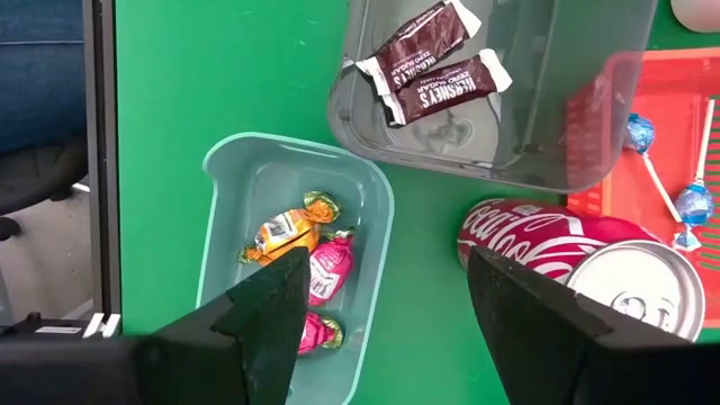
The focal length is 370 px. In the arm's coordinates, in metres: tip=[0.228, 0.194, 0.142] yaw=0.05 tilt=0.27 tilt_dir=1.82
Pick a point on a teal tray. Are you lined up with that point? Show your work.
Teal tray: pixel (225, 185)
Spot straight below the gripper: (387, 220)
Offset right in the picture ≈ -0.097 m
Offset up in the picture ≈ 0.017 m
Picture right, in the arm's axes = (cos(yaw), sin(yaw)) = (cos(0.05), sin(0.05)) = (0.999, 0.050)
Picture up, in the arm's axes = (-sin(yaw), cos(yaw)) = (-0.050, 0.999)
Move = offset right · picture right + offset up · picture up = -0.097 · (0.999, 0.050) + 0.017 · (-0.050, 0.999) = (-0.098, 0.012) m
Goal = tip + move = (0.228, 0.194) + (-0.098, 0.012) = (0.130, 0.206) m
Length of the move = √((-0.098)² + 0.012²) = 0.099 m
Lined up (within 0.02 m)? 0.099 ≥ 0.02, so no
